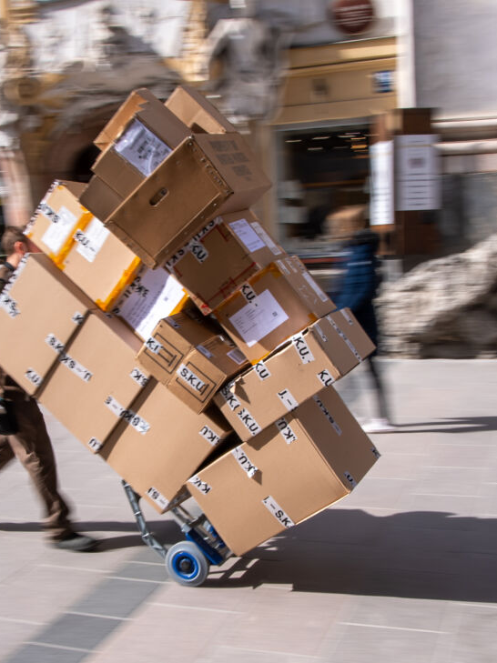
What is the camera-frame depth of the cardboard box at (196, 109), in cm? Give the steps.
Edges: (176, 87), (226, 133)
Actual span parallel to the image plane ≈ 33.5 cm
Span in pixels = √((226 - 176)² + (133 - 87)²) = 68 px
Focal length ≈ 890 px
Distance from the camera = focal length · actual span / span in pixels = 890 · 33.5 / 68 = 438.5 cm
